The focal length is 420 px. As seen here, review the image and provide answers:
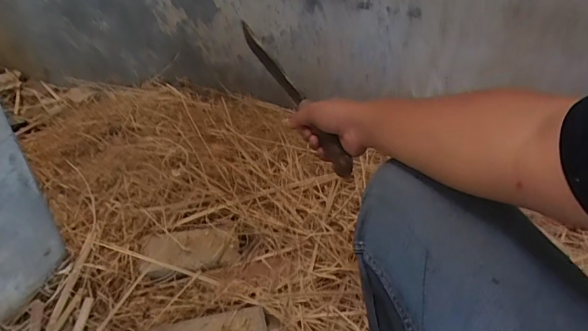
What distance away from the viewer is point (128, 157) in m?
1.047

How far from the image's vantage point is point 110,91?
127.8 centimetres

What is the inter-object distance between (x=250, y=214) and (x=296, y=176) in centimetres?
16.9

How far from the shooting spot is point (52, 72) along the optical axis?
4.627 feet

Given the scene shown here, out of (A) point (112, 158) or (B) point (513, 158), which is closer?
(B) point (513, 158)

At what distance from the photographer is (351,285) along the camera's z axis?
0.815 meters

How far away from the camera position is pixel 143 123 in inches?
45.05

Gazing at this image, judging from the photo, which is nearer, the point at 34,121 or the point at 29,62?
the point at 34,121

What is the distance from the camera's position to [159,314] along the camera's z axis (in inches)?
30.21

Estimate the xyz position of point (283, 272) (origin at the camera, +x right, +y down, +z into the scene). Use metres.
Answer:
(-0.020, 0.210, 0.822)

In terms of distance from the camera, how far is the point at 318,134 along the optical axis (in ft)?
1.910

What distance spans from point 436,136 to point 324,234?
481 mm

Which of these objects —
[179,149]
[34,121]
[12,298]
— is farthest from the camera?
[34,121]

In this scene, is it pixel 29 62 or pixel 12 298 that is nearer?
pixel 12 298

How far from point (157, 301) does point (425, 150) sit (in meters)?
0.600

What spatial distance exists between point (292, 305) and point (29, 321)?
46.8cm

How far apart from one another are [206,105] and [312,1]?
42.3 centimetres

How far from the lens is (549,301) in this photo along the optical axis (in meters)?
0.392

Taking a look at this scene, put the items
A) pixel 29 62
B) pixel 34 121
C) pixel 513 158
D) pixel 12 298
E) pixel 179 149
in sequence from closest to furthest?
pixel 513 158, pixel 12 298, pixel 179 149, pixel 34 121, pixel 29 62

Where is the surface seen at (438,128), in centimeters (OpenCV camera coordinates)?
(14.5, -3.7, 42.1)

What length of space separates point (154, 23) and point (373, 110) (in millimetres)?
934

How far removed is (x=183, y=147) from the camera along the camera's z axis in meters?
1.070

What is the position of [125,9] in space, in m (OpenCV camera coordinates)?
(-0.487, -0.451, 1.215)
